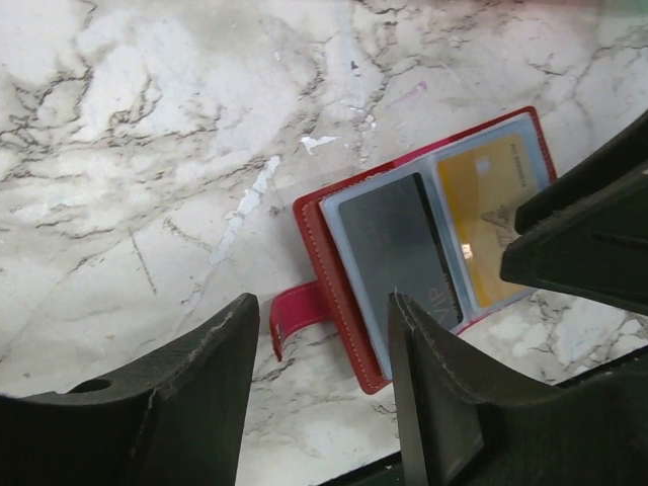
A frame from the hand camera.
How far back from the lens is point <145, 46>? Roughly 7.8 inches.
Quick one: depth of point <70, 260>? Approximately 7.7 inches.
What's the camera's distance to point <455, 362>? Approximately 3.3 inches.
